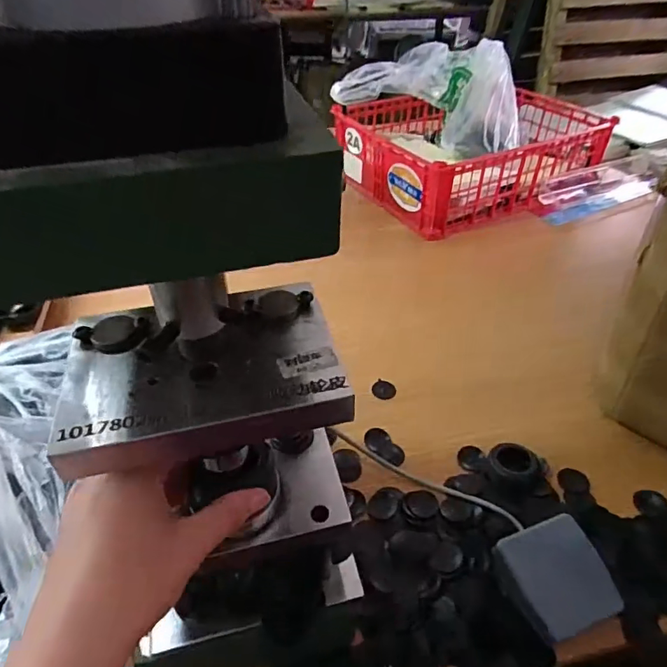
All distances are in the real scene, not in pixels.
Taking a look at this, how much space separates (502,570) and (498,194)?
2.133 feet

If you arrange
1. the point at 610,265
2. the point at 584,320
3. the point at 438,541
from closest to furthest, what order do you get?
the point at 438,541 → the point at 584,320 → the point at 610,265

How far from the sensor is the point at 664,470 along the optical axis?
0.506 metres

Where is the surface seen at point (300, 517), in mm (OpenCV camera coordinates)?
(-21, 116, 317)

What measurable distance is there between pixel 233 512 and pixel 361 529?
0.723 feet

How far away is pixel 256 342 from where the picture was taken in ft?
0.857

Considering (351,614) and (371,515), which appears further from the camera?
(371,515)

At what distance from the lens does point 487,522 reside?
18.21 inches

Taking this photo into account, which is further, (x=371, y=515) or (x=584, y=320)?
(x=584, y=320)

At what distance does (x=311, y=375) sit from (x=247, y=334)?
0.141 ft

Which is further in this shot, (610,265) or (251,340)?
(610,265)

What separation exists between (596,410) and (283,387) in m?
0.457

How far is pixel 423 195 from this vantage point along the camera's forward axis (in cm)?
83.0

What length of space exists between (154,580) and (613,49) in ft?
7.193

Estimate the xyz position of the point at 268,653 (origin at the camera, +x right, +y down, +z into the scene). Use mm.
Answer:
(-48, 237, 371)

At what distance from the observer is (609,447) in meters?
0.533

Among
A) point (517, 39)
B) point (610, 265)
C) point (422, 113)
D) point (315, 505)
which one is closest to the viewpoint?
point (315, 505)

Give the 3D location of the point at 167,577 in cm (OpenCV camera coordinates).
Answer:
(-7.6, 11.2, 23.0)

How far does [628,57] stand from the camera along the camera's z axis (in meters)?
1.790

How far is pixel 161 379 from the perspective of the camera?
0.243m

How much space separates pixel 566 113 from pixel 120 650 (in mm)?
1120

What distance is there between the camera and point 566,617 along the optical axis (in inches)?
15.64

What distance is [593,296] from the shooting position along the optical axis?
0.714m
